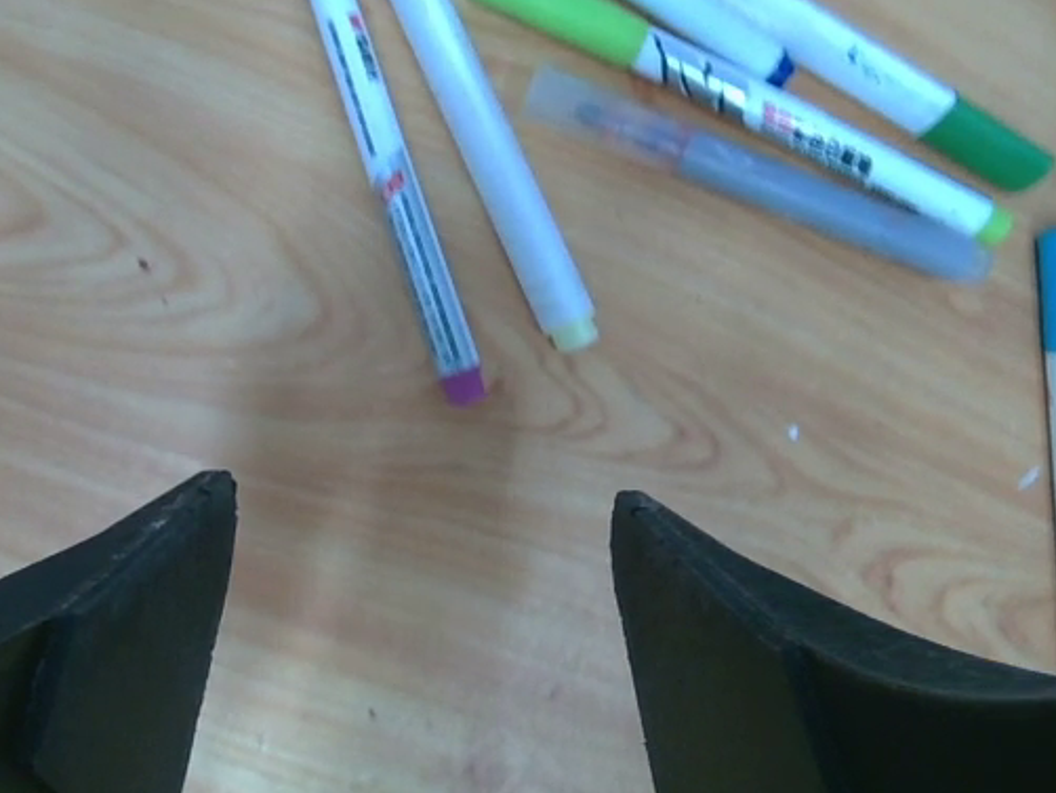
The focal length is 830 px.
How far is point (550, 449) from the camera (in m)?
0.197
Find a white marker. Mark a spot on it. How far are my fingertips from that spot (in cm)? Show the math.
Where the fingertips would meet: at (421, 503), depth ≈ 14.9 cm
White marker: at (438, 36), depth ≈ 18.4 cm
Forward = object depth − fingertip depth = 18.4 − 14.9 = 3.5 cm
Right of the fingertips ≈ 0.4 cm
Down from the fingertips ≈ -10.0 cm
Straight-line distance = √(forward² + right² + down²) = √(3.5² + 0.4² + (-10.0)²) = 10.6 cm
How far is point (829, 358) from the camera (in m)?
0.202
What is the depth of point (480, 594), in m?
0.197
